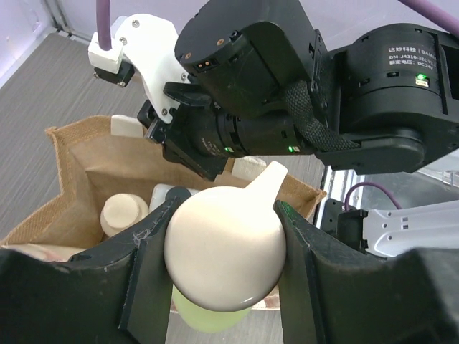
Q1. For my lab report, what is the width of the cream round pump cap at (222, 236) (cm)?
A1. roughly 4.8 cm

Q2. The cream round-capped bottle at (123, 213) and the cream round pump cap at (222, 236): distance (cm)?
A2. roughly 4.4 cm

